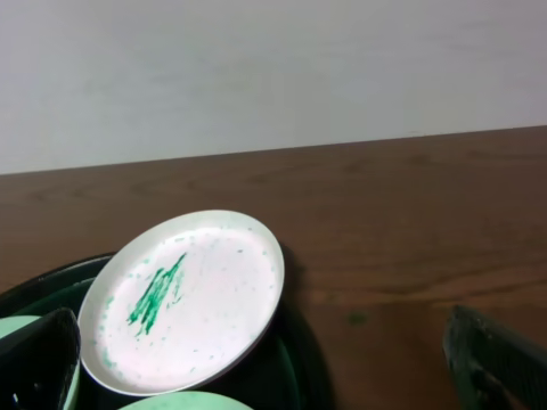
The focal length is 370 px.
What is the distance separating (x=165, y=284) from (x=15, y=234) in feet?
1.031

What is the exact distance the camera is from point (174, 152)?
24.95 inches

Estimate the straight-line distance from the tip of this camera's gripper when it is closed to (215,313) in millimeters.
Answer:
217

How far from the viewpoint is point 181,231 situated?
0.374 m

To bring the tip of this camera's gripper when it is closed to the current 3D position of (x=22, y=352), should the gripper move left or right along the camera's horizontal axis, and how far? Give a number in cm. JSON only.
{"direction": "left", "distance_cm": 4.5}

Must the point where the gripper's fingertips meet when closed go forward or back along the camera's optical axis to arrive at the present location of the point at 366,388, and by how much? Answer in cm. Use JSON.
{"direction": "forward", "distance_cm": 15.7}

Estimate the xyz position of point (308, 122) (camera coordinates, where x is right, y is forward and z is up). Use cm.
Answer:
(5.3, 57.7, 12.8)

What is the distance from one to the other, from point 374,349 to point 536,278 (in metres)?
0.153

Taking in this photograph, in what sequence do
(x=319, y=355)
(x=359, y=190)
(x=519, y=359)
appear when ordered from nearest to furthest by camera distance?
(x=519, y=359) < (x=319, y=355) < (x=359, y=190)

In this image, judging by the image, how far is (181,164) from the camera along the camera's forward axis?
2.023ft

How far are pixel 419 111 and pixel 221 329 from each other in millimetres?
432

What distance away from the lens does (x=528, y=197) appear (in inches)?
16.06

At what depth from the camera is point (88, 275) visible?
1.222 feet

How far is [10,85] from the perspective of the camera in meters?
0.605

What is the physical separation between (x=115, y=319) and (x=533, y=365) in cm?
31.6

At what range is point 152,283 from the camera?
0.338 metres

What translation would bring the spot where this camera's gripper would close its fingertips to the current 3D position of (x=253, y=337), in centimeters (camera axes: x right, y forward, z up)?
(-1.0, 17.7, -6.3)

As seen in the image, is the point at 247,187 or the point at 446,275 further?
the point at 247,187

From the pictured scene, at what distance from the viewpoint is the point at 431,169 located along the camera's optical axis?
0.490 m

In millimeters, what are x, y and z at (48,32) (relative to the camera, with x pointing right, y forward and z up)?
(-350, 551, 268)

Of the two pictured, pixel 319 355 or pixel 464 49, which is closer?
pixel 319 355

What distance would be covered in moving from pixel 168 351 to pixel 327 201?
0.846ft

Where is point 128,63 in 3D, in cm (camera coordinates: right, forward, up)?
(-22.6, 56.1, 22.1)

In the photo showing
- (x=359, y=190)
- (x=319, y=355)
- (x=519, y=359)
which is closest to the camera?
(x=519, y=359)

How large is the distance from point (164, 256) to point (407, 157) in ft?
1.166

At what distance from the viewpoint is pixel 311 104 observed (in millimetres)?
561

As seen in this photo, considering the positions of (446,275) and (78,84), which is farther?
(78,84)
